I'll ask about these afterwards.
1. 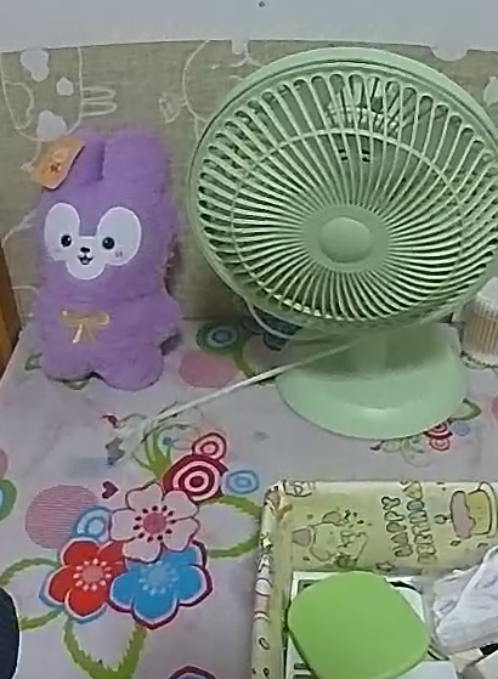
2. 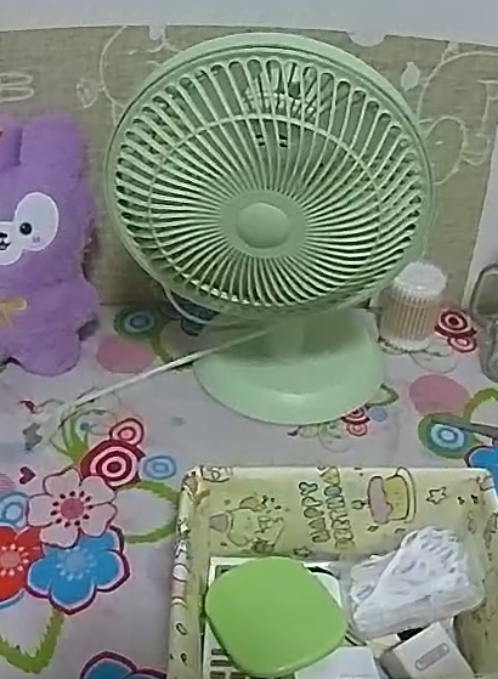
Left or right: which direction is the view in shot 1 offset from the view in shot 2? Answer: left
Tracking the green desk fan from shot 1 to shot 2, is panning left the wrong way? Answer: no
